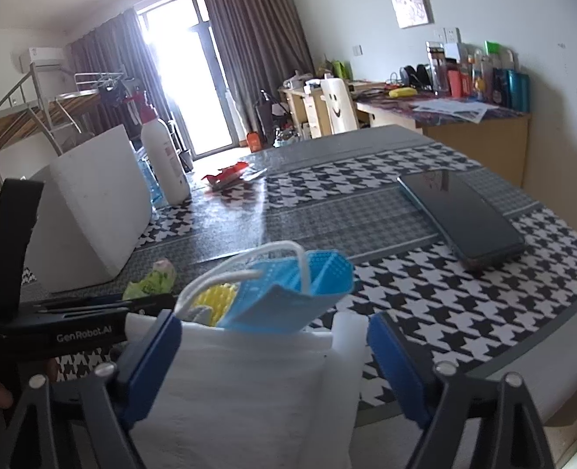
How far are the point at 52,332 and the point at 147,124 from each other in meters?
0.370

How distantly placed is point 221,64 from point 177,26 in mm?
998

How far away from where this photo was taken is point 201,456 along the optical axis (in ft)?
0.296

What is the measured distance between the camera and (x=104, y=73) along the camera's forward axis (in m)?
2.151

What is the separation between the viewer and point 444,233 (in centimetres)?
21.5

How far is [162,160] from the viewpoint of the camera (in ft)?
1.275

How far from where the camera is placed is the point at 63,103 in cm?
159.4

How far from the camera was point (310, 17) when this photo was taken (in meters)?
2.464

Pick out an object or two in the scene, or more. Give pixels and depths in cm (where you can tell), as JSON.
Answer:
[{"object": "folded white towel", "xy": [248, 403]}, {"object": "mask", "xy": [291, 294]}, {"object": "dark phone", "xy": [462, 215], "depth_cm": 21.8}]

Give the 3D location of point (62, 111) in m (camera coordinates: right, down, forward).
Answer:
(-1.875, -1.062, 1.468)

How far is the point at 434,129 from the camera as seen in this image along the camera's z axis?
23.10 inches

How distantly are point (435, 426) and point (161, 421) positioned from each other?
0.383 feet

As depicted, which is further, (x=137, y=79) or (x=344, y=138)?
(x=137, y=79)

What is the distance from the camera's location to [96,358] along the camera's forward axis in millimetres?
178

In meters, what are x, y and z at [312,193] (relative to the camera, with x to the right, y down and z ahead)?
(0.031, -0.053, 0.344)

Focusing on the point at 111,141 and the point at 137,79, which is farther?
the point at 137,79

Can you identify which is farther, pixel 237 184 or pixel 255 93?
pixel 255 93

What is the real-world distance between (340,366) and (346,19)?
8.444ft
